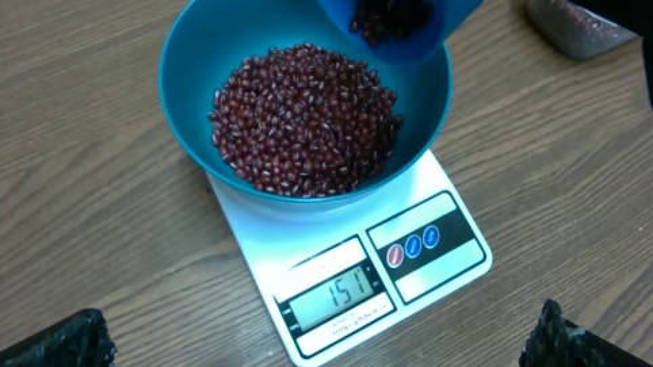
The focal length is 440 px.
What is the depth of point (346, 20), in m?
0.22
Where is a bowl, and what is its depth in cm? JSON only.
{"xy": [254, 14], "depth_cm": 29.9}
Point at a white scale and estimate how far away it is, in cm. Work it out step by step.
Position in the image: (354, 262)
Edges: (253, 276), (451, 183)
Apparent size = √((451 - 253)² + (276 - 183)²) = 219 px
Actual size ≈ 15.1 cm
Depth = focal length × actual size / apparent size = 440 × 15.1 / 219 = 30.3 cm
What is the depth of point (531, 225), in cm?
32.5
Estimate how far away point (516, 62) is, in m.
0.38
